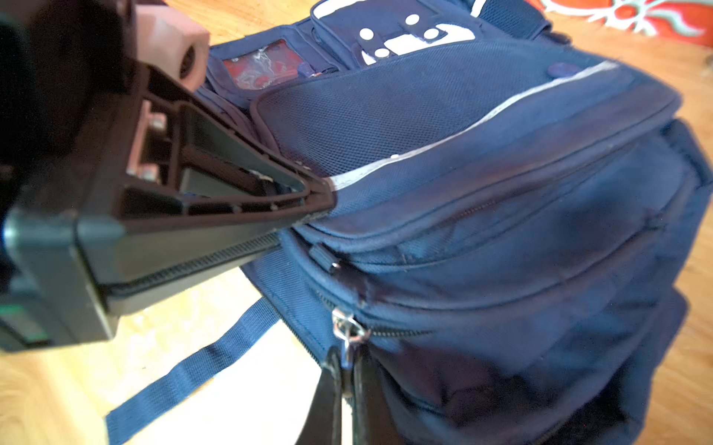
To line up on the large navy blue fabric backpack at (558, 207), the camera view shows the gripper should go up.
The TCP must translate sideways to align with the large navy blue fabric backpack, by 4.4 inches to the right.
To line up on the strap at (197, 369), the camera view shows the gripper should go down.
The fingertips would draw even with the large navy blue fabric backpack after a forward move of 2.2 inches.
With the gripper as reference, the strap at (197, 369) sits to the left.
